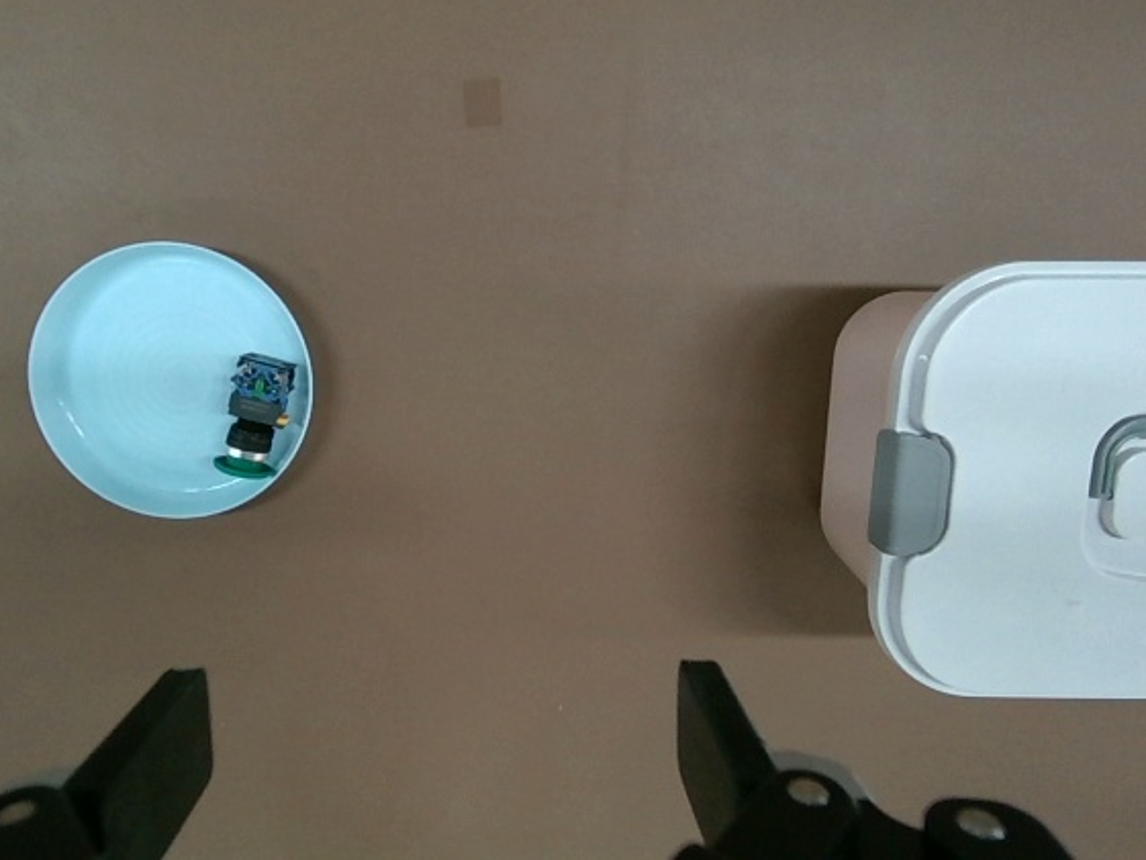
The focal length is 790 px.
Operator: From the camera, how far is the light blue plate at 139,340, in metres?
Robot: The light blue plate at 139,340 sits about 0.53 m away.
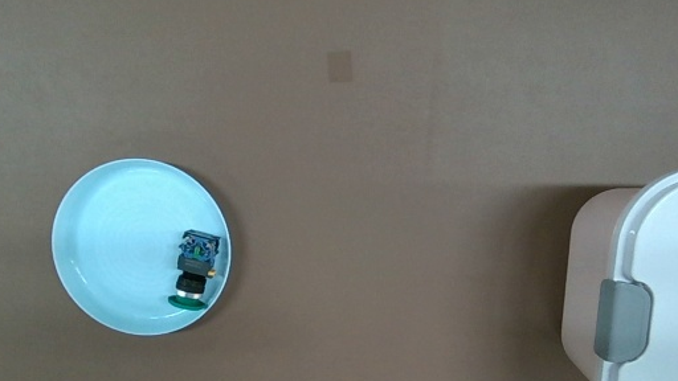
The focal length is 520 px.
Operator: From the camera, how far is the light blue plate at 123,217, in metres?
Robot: The light blue plate at 123,217 sits about 0.54 m away.
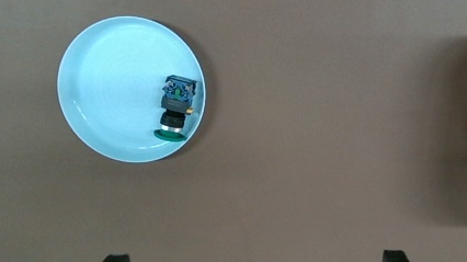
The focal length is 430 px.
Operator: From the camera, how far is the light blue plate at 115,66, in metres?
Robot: The light blue plate at 115,66 sits about 0.54 m away.
